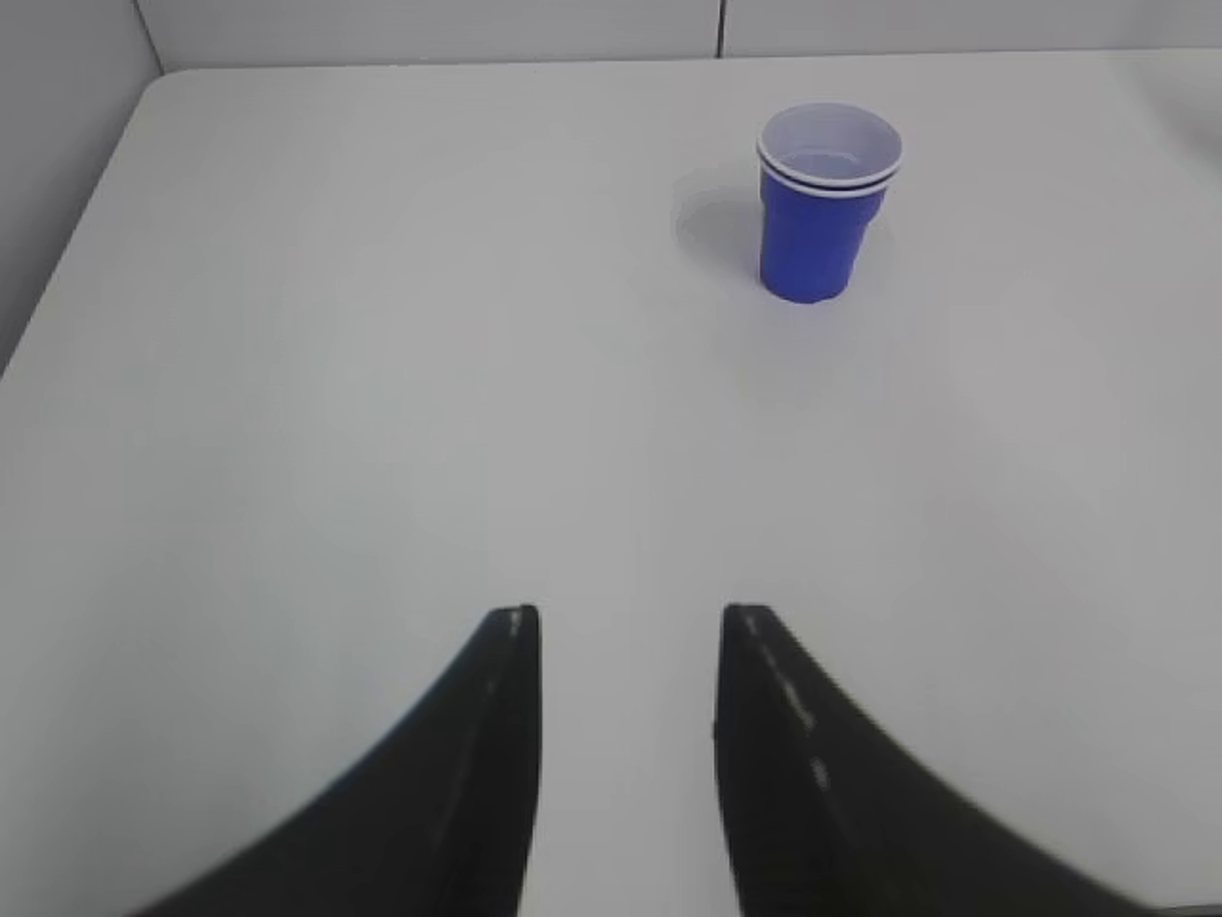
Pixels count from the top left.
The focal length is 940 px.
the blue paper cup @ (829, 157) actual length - 10 centimeters
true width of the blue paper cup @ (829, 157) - 6 centimeters
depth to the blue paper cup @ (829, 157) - 51 centimeters
